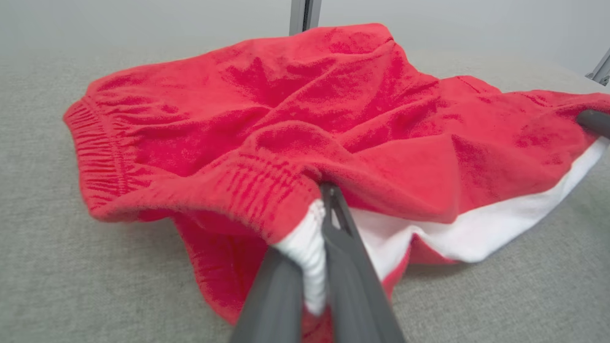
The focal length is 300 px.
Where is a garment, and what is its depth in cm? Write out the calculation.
Pixel: (215, 131)
Edge pixels: (71, 106), (508, 241)
Span in the image = √((508 - 71)² + (241 - 106)²) = 457 px
Real span ≈ 26.0 cm
Depth = focal length × real span / span in the image = 300 × 26.0 / 457 = 17.1 cm
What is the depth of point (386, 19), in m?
0.686
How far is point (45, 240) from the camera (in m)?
0.135
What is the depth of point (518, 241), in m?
0.181
